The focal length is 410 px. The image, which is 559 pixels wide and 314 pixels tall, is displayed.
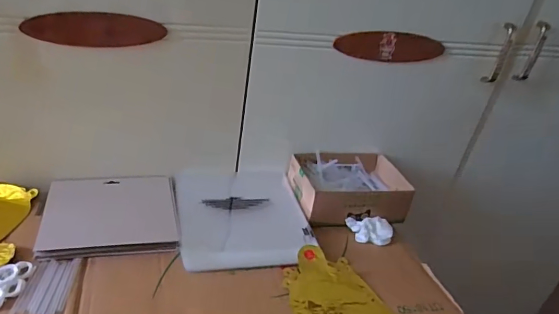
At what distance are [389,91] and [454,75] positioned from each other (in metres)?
0.116

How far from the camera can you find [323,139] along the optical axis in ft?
2.652

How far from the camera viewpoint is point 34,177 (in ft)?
2.101

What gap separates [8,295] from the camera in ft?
1.558

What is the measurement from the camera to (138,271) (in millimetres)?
553

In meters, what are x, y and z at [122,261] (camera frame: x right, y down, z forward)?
(-0.223, 0.148, 0.563)

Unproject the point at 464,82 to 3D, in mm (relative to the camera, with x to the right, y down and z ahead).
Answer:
(335, -138, 790)

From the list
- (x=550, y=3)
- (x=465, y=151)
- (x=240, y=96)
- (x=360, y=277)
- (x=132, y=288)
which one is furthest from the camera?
(x=550, y=3)

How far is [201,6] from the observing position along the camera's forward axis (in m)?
0.768

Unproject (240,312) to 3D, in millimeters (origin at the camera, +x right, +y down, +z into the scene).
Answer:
(-52, 198, 527)

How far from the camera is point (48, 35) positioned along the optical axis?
1.776 ft

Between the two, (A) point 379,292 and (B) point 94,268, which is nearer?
(B) point 94,268

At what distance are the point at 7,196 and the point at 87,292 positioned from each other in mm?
259

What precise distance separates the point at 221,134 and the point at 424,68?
39.1 cm

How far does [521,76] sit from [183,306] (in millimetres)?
707

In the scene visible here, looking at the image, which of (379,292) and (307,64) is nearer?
(379,292)

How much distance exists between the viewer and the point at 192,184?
744 millimetres

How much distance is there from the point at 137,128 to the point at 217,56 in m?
0.191

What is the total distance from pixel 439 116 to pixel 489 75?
0.358ft

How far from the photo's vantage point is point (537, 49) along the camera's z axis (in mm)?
766

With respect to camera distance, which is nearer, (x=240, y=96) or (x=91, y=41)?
(x=91, y=41)

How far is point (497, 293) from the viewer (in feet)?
4.466

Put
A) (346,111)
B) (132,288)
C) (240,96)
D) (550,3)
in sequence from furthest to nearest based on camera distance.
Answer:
1. (550,3)
2. (346,111)
3. (240,96)
4. (132,288)
